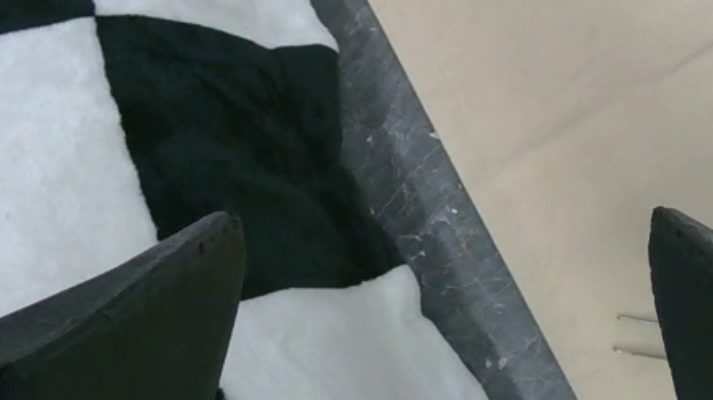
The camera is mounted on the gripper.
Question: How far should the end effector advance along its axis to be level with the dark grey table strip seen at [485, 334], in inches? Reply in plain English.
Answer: Along the gripper's pointing direction, the dark grey table strip seen at [485, 334] lies ahead of the fingertips by 3.4 in.

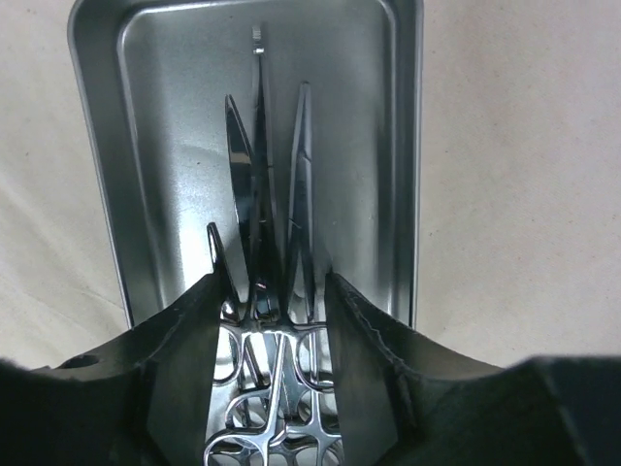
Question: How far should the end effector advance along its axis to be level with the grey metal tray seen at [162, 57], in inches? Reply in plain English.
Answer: Along the gripper's pointing direction, the grey metal tray seen at [162, 57] lies ahead of the fingertips by 1.7 in.

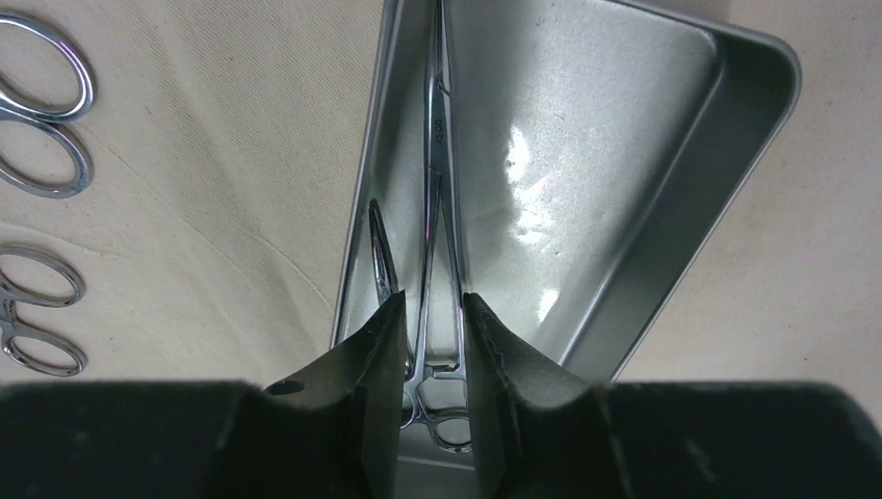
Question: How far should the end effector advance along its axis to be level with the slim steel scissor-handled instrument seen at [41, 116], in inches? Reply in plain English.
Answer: Along the gripper's pointing direction, the slim steel scissor-handled instrument seen at [41, 116] lies ahead of the fingertips by 1.0 in.

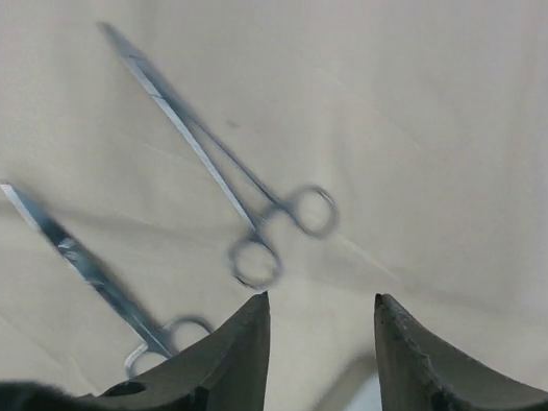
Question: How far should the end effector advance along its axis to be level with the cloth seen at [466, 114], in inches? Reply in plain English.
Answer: Along the gripper's pointing direction, the cloth seen at [466, 114] lies ahead of the fingertips by 6.7 in.

